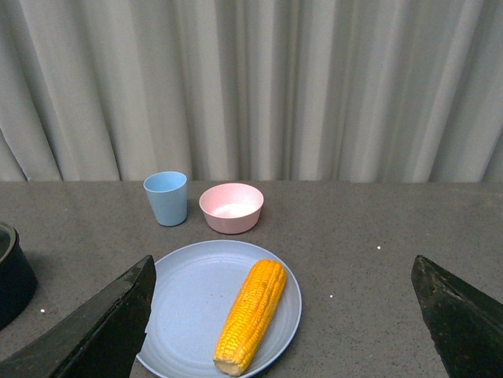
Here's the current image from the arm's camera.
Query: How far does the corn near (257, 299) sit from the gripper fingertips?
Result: The separation between the fingertips and the corn near (257, 299) measures 29.5 centimeters.
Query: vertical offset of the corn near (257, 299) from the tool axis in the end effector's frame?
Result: In the end effector's frame, the vertical correction needed to align with the corn near (257, 299) is 22.9 centimeters down.
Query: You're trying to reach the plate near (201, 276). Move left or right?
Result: Horizontally, the plate near (201, 276) is offset from the gripper to the left.
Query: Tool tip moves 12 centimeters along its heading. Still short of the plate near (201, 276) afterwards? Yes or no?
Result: yes
